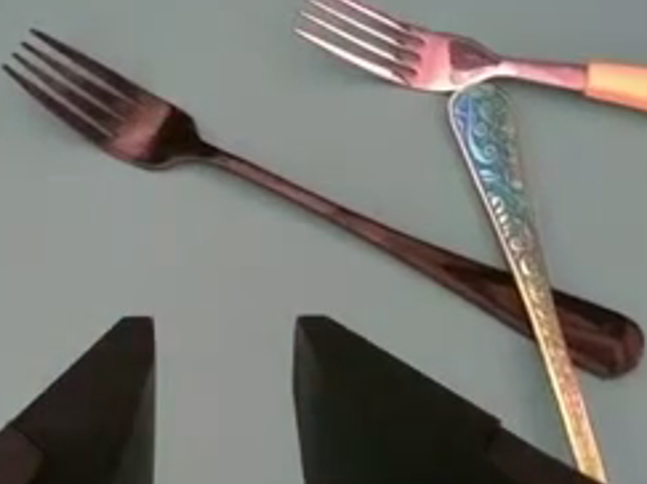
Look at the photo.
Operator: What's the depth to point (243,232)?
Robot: about 26.8 cm
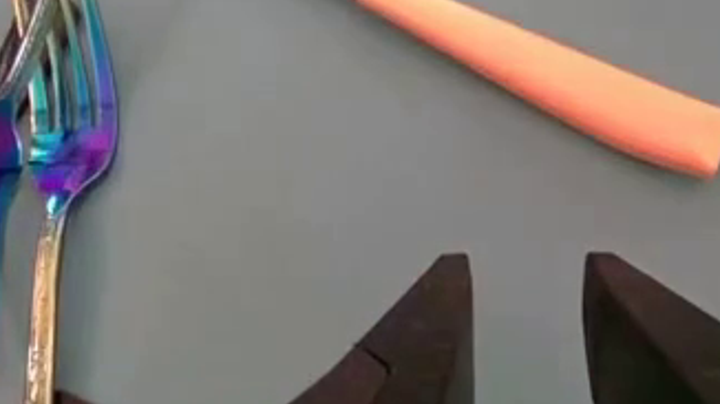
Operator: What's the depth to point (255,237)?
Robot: about 19.6 cm
